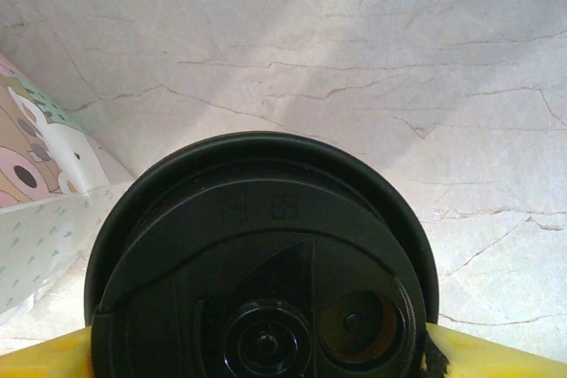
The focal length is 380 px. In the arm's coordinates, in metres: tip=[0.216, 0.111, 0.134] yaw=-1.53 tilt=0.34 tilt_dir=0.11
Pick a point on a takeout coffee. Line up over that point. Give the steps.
Takeout coffee: at (262, 299)
Going straight down, the gripper lands at: (263, 345)
Offset right in the picture ≈ 0.001 m
Offset up in the picture ≈ 0.017 m
Picture right, in the arm's axes = (cos(yaw), sin(yaw)) = (cos(-1.53), sin(-1.53)) = (0.041, -0.999)
Picture up, in the arm's axes = (-sin(yaw), cos(yaw)) = (0.999, 0.041)
Move = offset right × picture right + offset up × picture up = 0.001 × (0.041, -0.999) + 0.017 × (0.999, 0.041) = (0.017, 0.000) m
Target = tip + move = (0.216, 0.111) + (0.017, 0.000) = (0.233, 0.111) m
Distance to move = √(0.017² + 0.000²) = 0.017 m
Lined up to begin with (within 0.02 m)? 0.017 < 0.02, so yes
